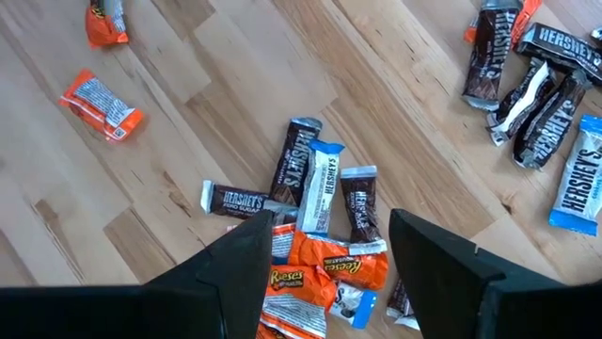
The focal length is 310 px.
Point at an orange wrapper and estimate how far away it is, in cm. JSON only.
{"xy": [360, 269], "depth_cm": 25.9}
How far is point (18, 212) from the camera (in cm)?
30.8
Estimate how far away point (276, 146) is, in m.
0.282
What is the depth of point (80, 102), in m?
0.285
